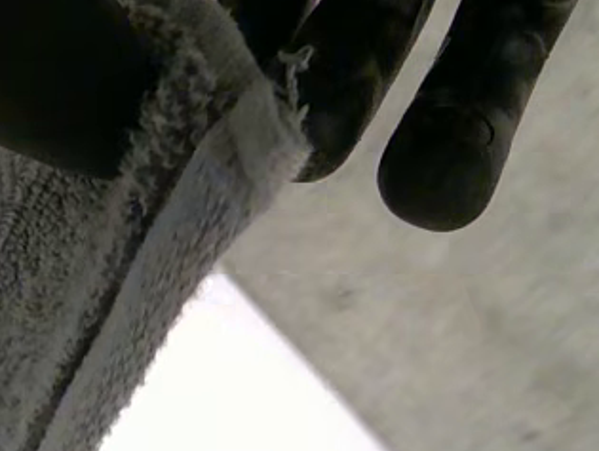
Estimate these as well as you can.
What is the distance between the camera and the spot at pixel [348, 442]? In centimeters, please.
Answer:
67.9
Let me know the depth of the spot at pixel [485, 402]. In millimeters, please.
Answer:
677
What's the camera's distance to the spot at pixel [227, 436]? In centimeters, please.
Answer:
58.1
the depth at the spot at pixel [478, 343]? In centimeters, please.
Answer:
68.0
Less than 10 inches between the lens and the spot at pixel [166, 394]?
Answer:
No
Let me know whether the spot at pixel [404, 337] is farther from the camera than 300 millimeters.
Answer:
Yes
